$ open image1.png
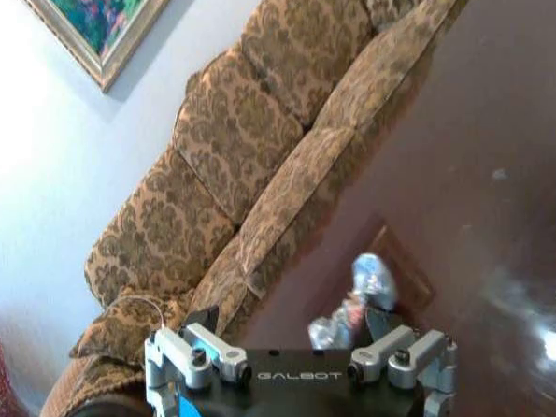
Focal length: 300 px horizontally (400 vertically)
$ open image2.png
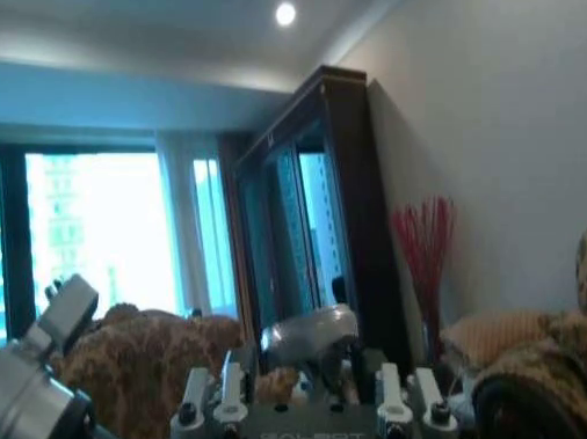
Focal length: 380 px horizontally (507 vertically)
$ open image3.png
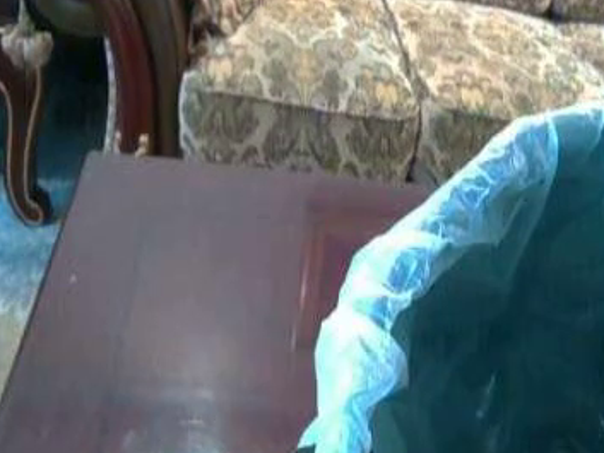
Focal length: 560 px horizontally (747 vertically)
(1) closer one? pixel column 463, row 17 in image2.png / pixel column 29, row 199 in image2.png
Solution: Pixel column 463, row 17 in image2.png.
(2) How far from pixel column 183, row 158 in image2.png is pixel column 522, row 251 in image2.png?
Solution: 3.2 metres.
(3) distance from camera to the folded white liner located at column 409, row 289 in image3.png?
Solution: 0.2 metres.
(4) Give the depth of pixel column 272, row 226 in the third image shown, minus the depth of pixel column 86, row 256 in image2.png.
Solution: -2.6 metres.
